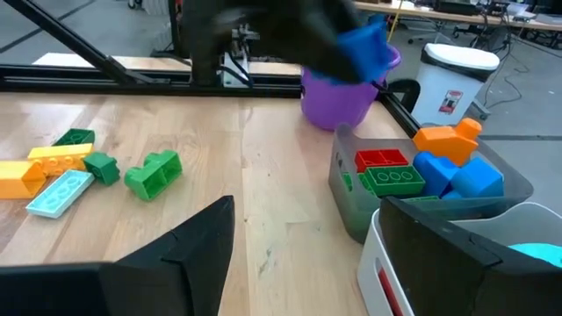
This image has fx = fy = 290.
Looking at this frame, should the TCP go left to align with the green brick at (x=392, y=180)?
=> No.
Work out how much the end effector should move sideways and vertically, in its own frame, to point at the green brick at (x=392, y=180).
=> 11.8 cm right, 8.3 cm down.
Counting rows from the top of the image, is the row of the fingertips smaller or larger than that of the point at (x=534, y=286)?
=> Smaller.
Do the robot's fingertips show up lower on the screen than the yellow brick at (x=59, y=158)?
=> Yes.
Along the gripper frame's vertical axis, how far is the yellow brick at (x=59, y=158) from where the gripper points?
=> 6.0 cm down.
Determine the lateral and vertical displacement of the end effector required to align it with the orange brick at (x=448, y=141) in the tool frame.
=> 19.8 cm right, 4.9 cm down.
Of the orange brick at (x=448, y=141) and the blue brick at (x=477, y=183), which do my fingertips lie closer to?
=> The blue brick.
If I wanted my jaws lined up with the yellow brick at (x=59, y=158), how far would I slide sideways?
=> 27.3 cm left.
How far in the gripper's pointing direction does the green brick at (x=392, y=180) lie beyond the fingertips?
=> About 20.7 cm.
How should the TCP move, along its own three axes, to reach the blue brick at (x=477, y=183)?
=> 18.8 cm right, 6.8 cm down, 16.7 cm forward.
